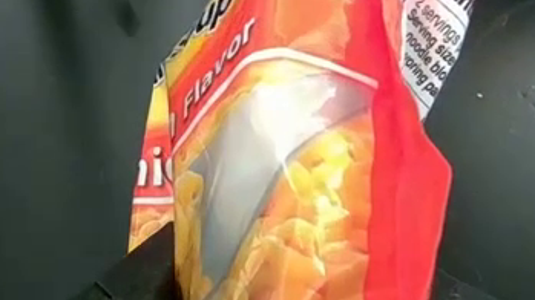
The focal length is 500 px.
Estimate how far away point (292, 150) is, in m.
0.073
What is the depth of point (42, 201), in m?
0.215
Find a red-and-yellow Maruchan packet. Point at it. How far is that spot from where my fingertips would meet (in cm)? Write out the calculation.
Where the fingertips would meet: at (272, 252), depth: about 10.9 cm
Red-and-yellow Maruchan packet: at (310, 63), depth: about 7.7 cm
Forward = object depth - fingertip depth = 7.7 - 10.9 = -3.2 cm
Right of the fingertips: about 0.3 cm
Down from the fingertips: about -3.4 cm
Straight-line distance = sqrt(forward^2 + right^2 + down^2) = sqrt((-3.2)^2 + 0.3^2 + (-3.4)^2) = 4.7 cm
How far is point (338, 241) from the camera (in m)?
0.067
